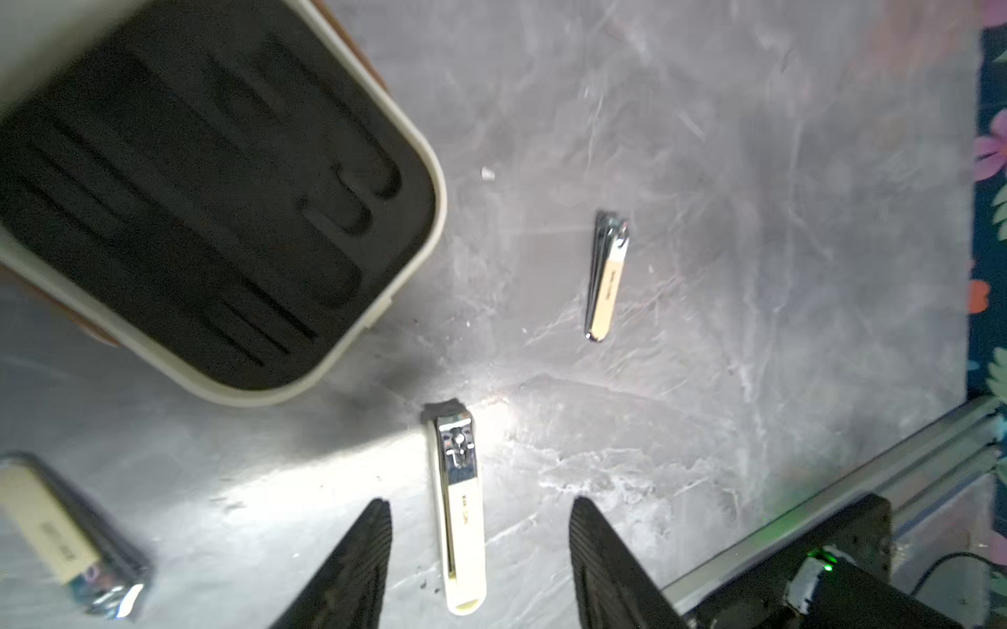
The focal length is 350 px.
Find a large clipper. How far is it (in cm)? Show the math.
Position in the image: (461, 506)
Edges: (438, 514), (482, 510)
Size in pixels = √((482 − 438)² + (514 − 510)²) = 44 px
Real size ≈ 1.9 cm
Distance from the camera = focal length × real size / size in pixels = 350 × 1.9 / 44 = 15.1 cm
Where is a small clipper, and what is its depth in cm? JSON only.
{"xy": [607, 277], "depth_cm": 17.0}
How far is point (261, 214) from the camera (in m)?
0.111
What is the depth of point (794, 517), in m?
0.244
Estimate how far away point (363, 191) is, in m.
0.122
